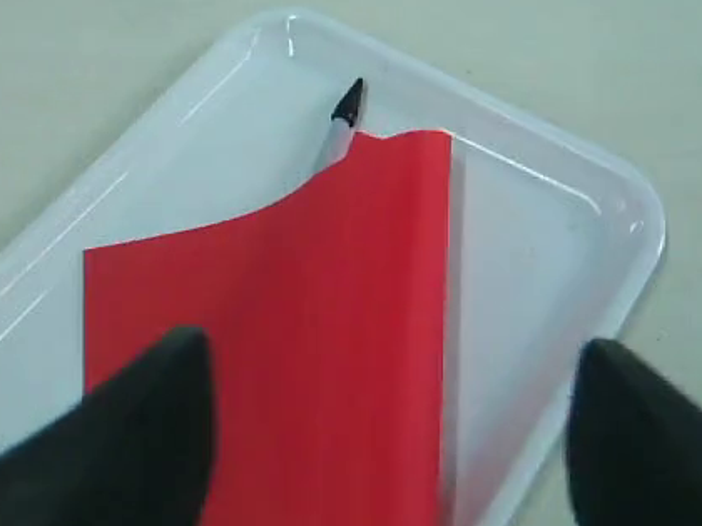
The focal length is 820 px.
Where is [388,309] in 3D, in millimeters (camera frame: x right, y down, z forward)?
(13, 16, 288)

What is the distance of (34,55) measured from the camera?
37.0 centimetres

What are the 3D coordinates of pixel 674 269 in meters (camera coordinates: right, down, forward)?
(0.118, 0.002, 0.299)

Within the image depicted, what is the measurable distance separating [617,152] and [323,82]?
0.125m

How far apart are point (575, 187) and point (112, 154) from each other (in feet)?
0.609

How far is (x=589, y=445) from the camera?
0.288 feet

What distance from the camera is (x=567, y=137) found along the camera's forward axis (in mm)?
314

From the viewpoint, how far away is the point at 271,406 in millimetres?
94

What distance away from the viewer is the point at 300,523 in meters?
0.269

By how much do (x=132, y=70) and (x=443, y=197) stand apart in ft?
0.506

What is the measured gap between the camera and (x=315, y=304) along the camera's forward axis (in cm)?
29.5

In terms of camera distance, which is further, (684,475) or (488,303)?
(488,303)

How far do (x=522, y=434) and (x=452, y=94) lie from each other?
10.02 inches

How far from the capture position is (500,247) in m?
0.309

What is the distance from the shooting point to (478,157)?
12.84 inches

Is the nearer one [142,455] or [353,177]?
[142,455]

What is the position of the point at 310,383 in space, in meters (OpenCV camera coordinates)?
(-0.014, 0.040, 0.284)

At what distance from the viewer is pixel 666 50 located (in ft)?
1.124

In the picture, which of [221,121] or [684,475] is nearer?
[684,475]

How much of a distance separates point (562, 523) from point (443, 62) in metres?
0.296

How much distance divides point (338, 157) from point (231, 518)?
0.857ft
